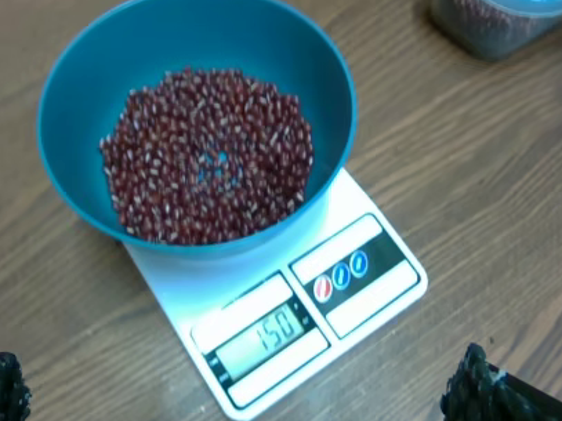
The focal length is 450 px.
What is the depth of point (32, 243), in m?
0.314
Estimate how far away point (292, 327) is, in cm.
27.3
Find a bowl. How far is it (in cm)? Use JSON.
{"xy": [205, 26], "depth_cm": 28.5}
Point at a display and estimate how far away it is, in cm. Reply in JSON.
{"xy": [278, 329], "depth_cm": 27.2}
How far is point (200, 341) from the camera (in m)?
0.269
